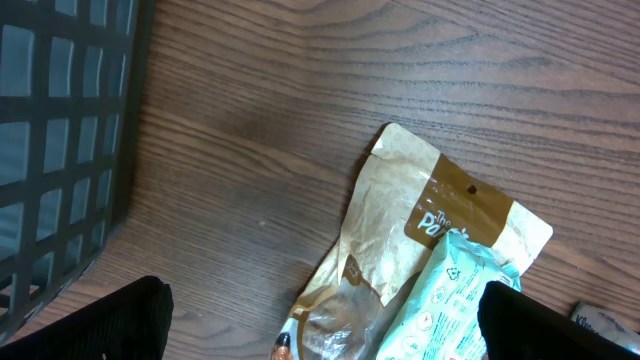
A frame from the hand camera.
Question: For someone being photographed and looking back at this camera, is the shiny crinkled plastic wrapper located at (418, 198) on their left or right?
1. right
2. left
Answer: 2.

Question: To push the shiny crinkled plastic wrapper located at (418, 198) off the farther of the photo's left and right edges, which side of it do I poke, left or right?
1. right
2. left
Answer: 1.

